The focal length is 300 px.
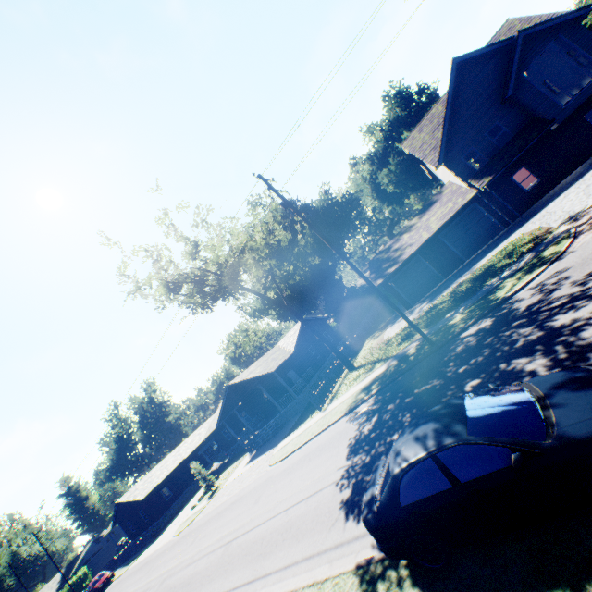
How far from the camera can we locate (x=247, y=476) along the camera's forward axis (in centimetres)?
2258

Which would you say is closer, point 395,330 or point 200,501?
point 395,330

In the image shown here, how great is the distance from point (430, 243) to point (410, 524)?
75.9 feet

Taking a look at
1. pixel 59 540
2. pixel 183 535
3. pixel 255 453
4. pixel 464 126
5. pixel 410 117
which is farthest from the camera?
pixel 59 540

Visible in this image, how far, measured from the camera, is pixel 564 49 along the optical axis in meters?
20.4

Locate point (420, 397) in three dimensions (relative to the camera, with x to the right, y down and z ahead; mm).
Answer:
(4505, 3668, 10719)

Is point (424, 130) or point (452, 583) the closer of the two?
point (452, 583)

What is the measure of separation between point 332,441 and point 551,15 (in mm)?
30363

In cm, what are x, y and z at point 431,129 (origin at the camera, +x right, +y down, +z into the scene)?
(1157, -1417, 2527)

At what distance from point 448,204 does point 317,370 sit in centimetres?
2037

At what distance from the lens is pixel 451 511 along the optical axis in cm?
457

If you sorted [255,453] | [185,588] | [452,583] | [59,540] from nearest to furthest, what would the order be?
1. [452,583]
2. [185,588]
3. [255,453]
4. [59,540]

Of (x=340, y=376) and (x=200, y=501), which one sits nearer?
(x=340, y=376)

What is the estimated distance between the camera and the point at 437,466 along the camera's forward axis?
474cm

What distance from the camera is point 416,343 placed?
1600cm

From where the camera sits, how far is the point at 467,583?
4.38 meters

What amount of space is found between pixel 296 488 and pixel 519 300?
11825 mm

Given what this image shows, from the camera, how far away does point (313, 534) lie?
8.98 meters

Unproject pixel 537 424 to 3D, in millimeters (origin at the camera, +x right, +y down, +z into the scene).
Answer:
(3470, 1838, 4246)

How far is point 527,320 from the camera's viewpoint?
30.2ft

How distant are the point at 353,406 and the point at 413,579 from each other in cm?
1071

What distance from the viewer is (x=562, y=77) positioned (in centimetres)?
2280

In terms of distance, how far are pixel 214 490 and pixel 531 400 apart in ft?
109
